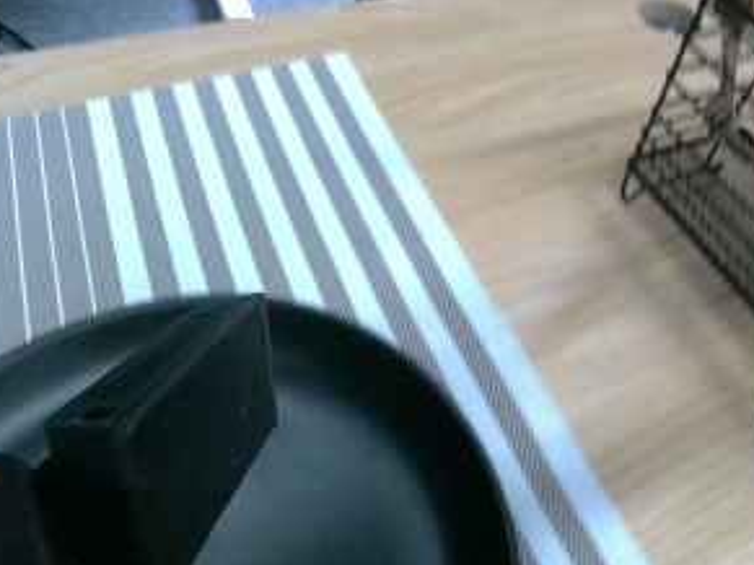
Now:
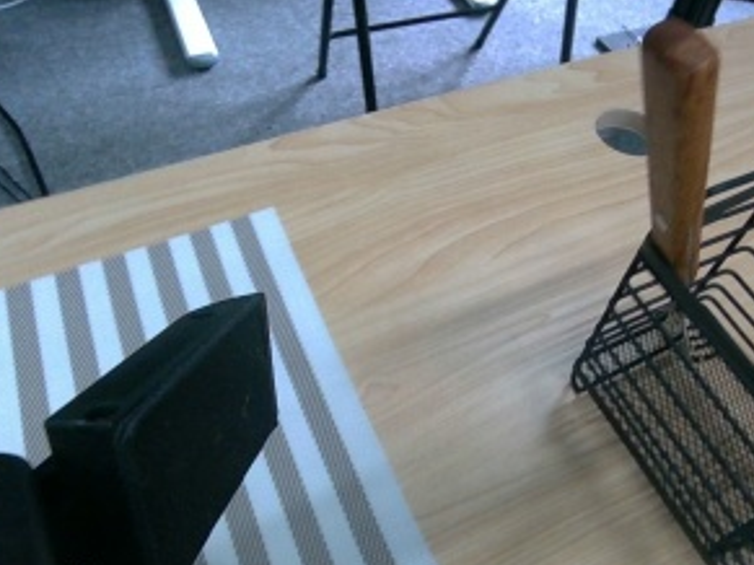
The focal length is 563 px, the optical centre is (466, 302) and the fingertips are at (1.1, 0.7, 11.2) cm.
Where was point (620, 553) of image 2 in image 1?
[670, 323]
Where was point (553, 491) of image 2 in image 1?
[606, 274]
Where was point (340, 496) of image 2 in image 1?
[413, 262]
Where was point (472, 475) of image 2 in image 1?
[533, 256]
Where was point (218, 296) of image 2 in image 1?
[299, 115]
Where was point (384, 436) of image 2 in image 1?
[452, 223]
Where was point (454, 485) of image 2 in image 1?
[517, 263]
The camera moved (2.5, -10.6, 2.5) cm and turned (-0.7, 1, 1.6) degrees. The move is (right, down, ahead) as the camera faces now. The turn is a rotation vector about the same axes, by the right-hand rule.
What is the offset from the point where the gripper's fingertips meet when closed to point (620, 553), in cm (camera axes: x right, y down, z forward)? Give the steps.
In image 1: (670, 323)
Lens distortion: small
Corrected for the turn = (670, 323) rotated by (0.7, -1, -1.6) degrees = (659, 310)
Parallax in y = 310 − 553 = -243 px
Pixels from centre = 310 − 302 = 8 px
Depth = (focal length × move down − pixels from centre × move ahead) / parallax = (563 × (-10.6) − 8 × 2.5) / (-243) = (-5967.8 − 20) / (-243) = -5987.8 / (-243) = 24.6 cm
Right of the camera = (x − centre x) × depth / focal length = (620 − 466) × 24.6 / 563 = 6.7 cm
Down from the camera = (y − centre y) × depth / focal length = (553 − 302) × 24.6 / 563 = 11.0 cm
Offset = (right, down, depth) − fingertips = (6.7, 11.0, 24.6) − (1.1, 0.7, 11.2) = (5.6, 10.3, 13.4) cm
Is that point where the fingertips would close? no
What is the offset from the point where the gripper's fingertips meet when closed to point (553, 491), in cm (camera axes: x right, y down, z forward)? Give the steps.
In image 1: (606, 274)
Lens distortion: small
Corrected for the turn = (606, 274) rotated by (0.7, -1, -1.6) degrees = (595, 263)
Parallax in y = 263 − 491 = -228 px
Pixels from centre = 263 − 302 = -39 px
Depth = (focal length × move down − pixels from centre × move ahead) / parallax = (563 × (-10.6) − (-39) × 2.5) / (-228) = (-5967.8 − (-97.5)) / (-228) = -5870.3 / (-228) = 25.7 cm
Right of the camera = (x − centre x) × depth / focal length = (553 − 466) × 25.7 / 563 = 4.0 cm
Down from the camera = (y − centre y) × depth / focal length = (491 − 302) × 25.7 / 563 = 8.6 cm
Offset = (right, down, depth) − fingertips = (4.0, 8.6, 25.7) − (1.1, 0.7, 11.2) = (2.9, 7.9, 14.5) cm
Is that point where the fingertips would close? no
